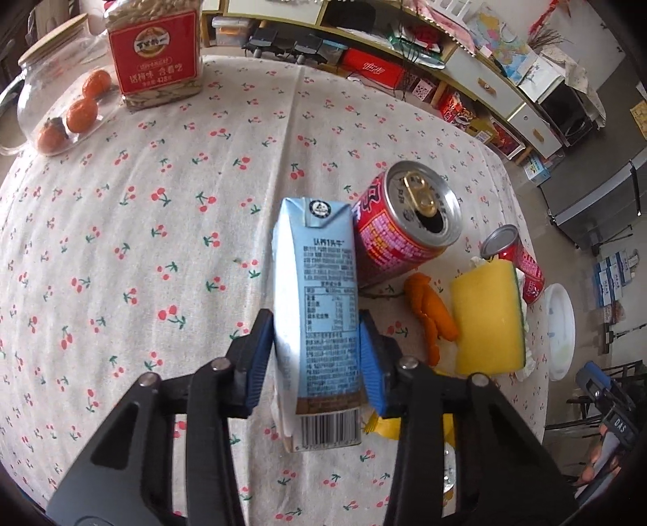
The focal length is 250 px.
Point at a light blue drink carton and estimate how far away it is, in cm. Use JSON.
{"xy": [315, 408], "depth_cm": 9.0}
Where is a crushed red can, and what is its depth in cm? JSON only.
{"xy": [407, 218], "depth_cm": 10.2}
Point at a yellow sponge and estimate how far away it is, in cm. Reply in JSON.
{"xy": [486, 298], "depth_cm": 15.1}
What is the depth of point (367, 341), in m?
0.095
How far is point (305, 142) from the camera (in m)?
0.205
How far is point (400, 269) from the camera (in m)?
0.122
